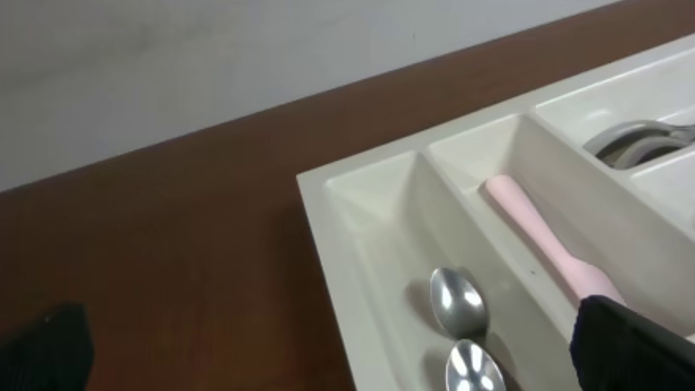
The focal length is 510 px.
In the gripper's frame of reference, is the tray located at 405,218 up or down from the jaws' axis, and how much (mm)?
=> 139 millimetres down
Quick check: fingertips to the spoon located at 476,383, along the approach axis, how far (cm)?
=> 8.9 centimetres
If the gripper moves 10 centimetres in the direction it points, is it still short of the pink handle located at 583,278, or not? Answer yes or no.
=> Yes
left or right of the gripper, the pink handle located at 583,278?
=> Right
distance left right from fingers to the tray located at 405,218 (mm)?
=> 51 millimetres to the right
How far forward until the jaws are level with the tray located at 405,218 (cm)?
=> 24.1 centimetres
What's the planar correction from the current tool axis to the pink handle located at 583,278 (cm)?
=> 14.1 centimetres to the right and 12.2 centimetres down
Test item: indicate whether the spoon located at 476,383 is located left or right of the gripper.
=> Right
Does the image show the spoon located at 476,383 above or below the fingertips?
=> Below
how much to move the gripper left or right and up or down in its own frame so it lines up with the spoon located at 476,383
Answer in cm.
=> 6.4 centimetres to the right and 12.6 centimetres down
